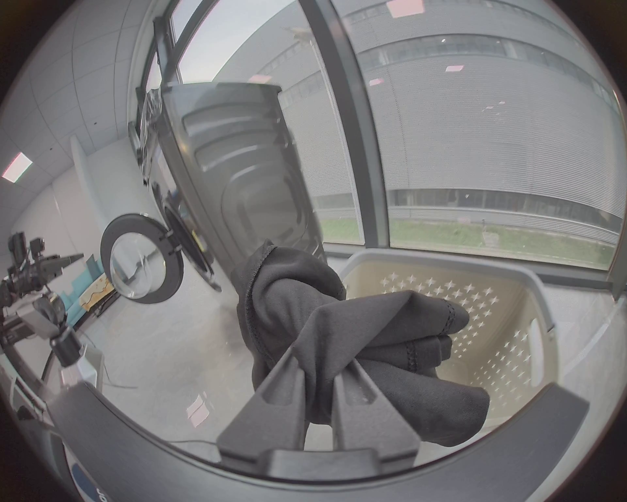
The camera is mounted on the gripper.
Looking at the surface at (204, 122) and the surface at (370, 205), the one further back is the surface at (370, 205).
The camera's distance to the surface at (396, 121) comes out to four hundred sixty-one millimetres.
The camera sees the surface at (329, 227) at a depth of nine hundred sixty millimetres.
